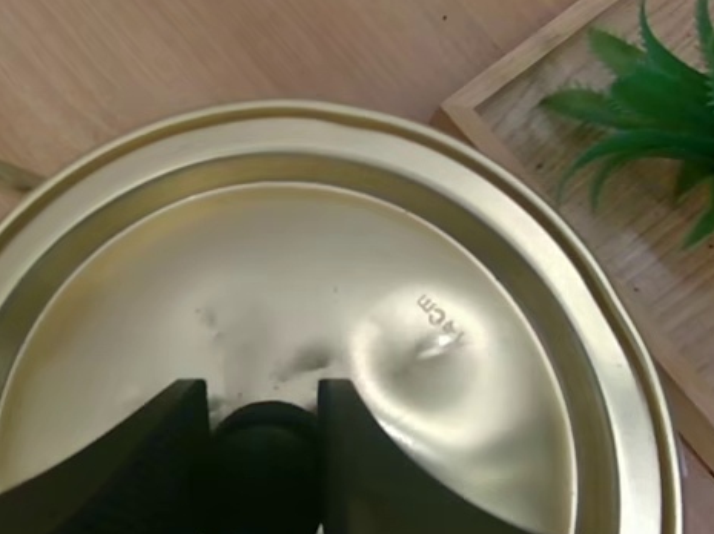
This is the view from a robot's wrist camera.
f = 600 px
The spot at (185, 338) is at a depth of 13.7 cm.
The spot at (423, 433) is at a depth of 13.7 cm.
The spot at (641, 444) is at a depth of 13.7 cm.
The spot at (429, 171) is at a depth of 14.4 cm.
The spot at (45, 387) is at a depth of 13.5 cm.
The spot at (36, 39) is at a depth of 21.7 cm.
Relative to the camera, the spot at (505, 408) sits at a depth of 14.0 cm.
